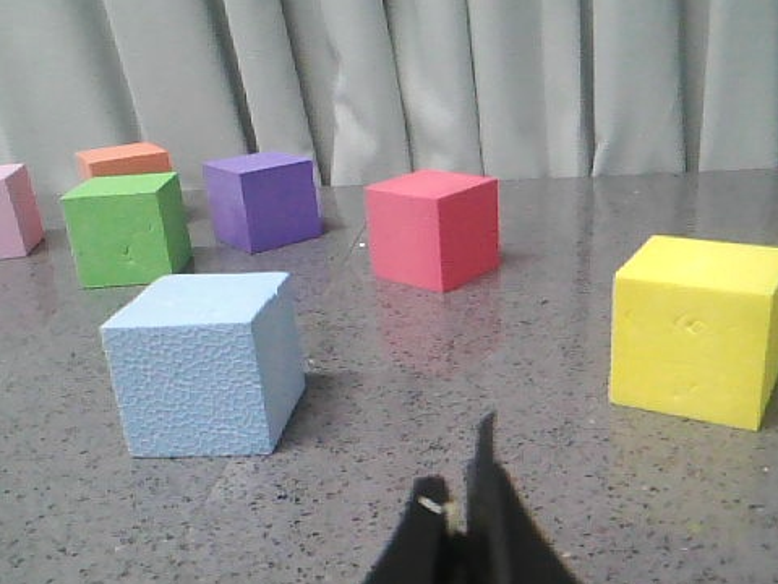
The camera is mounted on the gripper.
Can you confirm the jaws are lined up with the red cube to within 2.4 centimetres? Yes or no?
No.
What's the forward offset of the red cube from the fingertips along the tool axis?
Still 36.7 centimetres.
